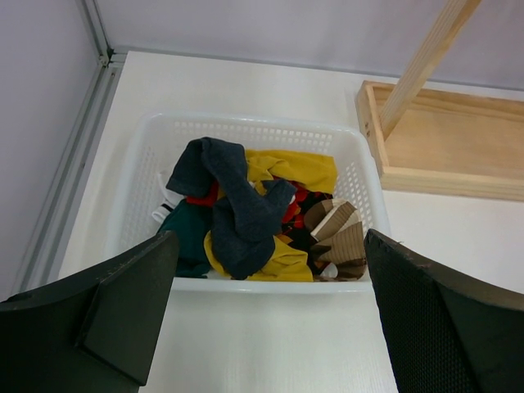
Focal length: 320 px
**Side offset from my fingertips to the dark navy sock at (237, 205)?
a) 3.9 centimetres right
b) 3.9 centimetres left**
b

**Is the separation between the basket at (262, 285) and the tool tip below 9 centimetres?
a) Yes
b) No**
b

